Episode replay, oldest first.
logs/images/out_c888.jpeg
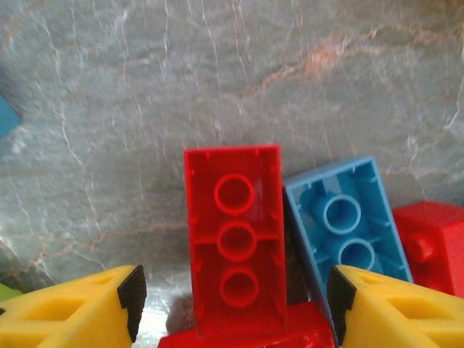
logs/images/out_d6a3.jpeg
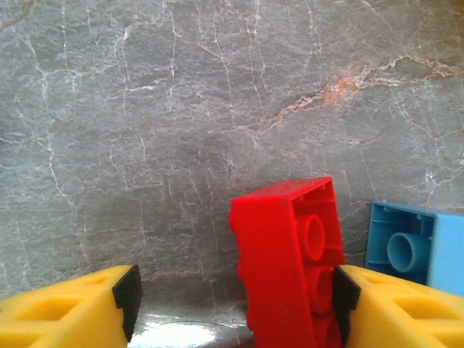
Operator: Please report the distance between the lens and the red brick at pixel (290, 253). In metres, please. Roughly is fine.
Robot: 0.07
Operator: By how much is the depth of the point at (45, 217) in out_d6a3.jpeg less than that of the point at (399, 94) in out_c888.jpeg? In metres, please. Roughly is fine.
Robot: 0.02
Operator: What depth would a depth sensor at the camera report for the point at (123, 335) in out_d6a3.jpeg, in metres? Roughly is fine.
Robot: 0.08
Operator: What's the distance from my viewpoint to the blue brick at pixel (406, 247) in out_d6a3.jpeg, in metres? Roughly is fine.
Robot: 0.10
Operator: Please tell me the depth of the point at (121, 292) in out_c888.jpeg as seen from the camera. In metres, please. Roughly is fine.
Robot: 0.08
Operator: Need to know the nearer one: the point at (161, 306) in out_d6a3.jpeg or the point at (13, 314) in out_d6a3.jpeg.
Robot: point at (13, 314) in out_d6a3.jpeg
